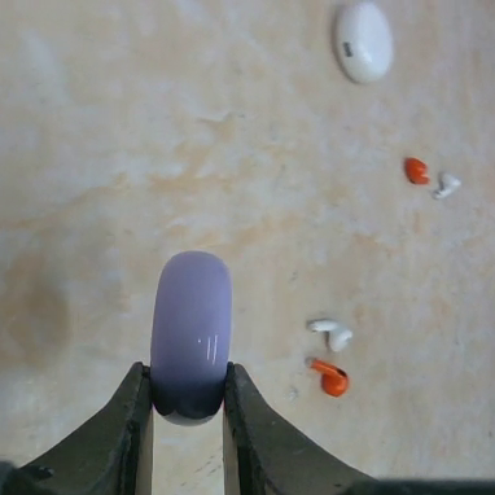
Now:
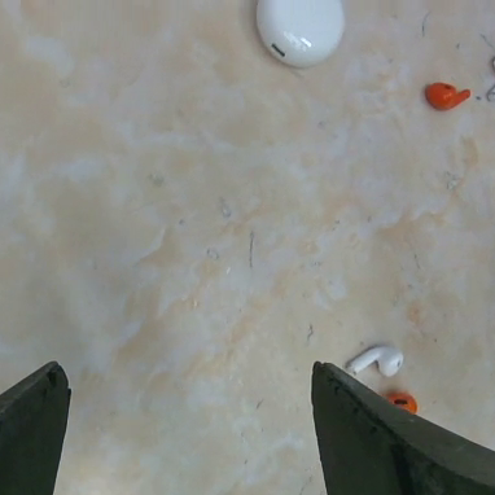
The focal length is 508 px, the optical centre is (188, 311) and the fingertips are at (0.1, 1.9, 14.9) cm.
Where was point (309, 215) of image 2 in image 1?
[321, 184]
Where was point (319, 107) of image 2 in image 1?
[350, 115]
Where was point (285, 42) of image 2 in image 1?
[356, 47]
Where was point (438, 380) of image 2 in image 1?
[358, 379]
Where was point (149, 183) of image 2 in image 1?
[232, 67]
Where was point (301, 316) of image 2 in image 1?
[292, 259]
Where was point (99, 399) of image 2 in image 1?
[122, 209]
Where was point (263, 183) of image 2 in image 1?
[302, 135]
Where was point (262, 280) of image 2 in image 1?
[277, 208]
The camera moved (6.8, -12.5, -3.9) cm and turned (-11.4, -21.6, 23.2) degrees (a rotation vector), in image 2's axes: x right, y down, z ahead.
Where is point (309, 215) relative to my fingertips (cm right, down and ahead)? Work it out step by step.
Match in image 1: (321, 184)
Lens distortion: small
Corrected for the turn = (321, 184) rotated by (11.4, 21.6, -23.2) degrees = (471, -65)
Parallax in y = -65 - 215 = -280 px
Pixels from centre = -65 - 311 = -376 px
Depth = (focal length · move down - pixels from centre · move ahead) / parallax = (508 · (-12.5) - (-376) · (-3.9)) / (-280) = (-6350 - 1466.4) / (-280) = -7816.4 / (-280) = 27.9 cm
Right of the camera = (x - centre x) · depth / focal length = (309 - 188) · 27.9 / 508 = 6.6 cm
Down from the camera = (y - centre y) · depth / focal length = (215 - 311) · 27.9 / 508 = -5.3 cm
Offset = (right, down, depth) - fingertips = (6.6, -5.3, 27.9) - (0.1, 1.9, 14.9) = (6.5, -7.2, 13.0) cm
Would closing now pinch that exact spot? no
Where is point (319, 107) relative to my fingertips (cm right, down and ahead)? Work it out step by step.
Match in image 1: (350, 115)
Lens distortion: small
Corrected for the turn = (350, 115) rotated by (11.4, 21.6, -23.2) degrees = (480, -182)
Parallax in y = -182 - 107 = -289 px
Pixels from centre = -182 - 311 = -493 px
Depth = (focal length · move down - pixels from centre · move ahead) / parallax = (508 · (-12.5) - (-493) · (-3.9)) / (-289) = (-6350 - 1922.7) / (-289) = -8272.7 / (-289) = 28.6 cm
Right of the camera ≈ 7.5 cm
Down from the camera ≈ -11.6 cm
Offset = (right, down, depth) - fingertips = (7.5, -11.6, 28.6) - (0.1, 1.9, 14.9) = (7.4, -13.5, 13.7) cm
Would closing now pinch that exact spot? no
